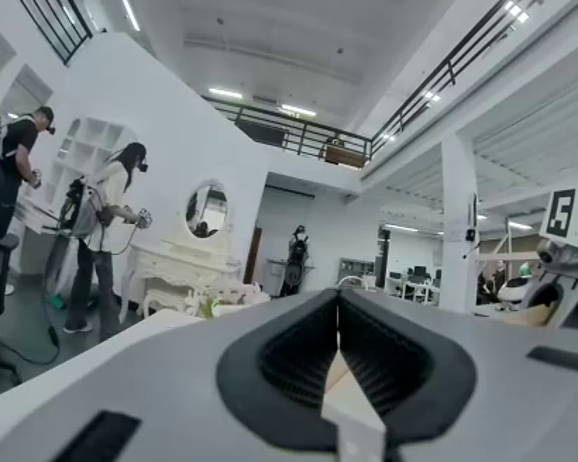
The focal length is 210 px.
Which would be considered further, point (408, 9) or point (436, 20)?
point (408, 9)

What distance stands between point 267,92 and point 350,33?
3544 millimetres

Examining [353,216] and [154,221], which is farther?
[353,216]

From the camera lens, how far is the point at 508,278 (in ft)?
4.539

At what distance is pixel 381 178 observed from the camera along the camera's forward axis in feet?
10.633

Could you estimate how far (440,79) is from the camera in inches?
74.74

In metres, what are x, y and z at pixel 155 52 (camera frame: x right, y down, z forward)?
(-3.763, -4.348, 4.034)

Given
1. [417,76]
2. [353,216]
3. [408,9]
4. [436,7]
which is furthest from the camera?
[353,216]

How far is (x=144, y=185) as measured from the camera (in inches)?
86.68

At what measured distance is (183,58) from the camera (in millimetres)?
5259

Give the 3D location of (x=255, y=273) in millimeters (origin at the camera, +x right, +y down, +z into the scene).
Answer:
(-710, 922, 4656)

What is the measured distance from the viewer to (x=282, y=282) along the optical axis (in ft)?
15.081

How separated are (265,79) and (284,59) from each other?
3.614 feet

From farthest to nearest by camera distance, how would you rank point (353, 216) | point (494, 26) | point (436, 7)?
point (353, 216)
point (436, 7)
point (494, 26)

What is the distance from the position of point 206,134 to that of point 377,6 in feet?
13.714

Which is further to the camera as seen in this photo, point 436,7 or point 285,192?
point 285,192

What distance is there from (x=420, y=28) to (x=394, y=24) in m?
0.921

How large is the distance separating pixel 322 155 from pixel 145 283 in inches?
157.24

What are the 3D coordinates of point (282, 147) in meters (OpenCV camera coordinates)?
(-0.172, -1.757, 4.273)

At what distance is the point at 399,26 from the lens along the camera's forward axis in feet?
8.631

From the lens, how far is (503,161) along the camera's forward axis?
197.4 cm

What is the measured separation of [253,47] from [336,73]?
2.466 metres

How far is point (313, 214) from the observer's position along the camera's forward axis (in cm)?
496.1
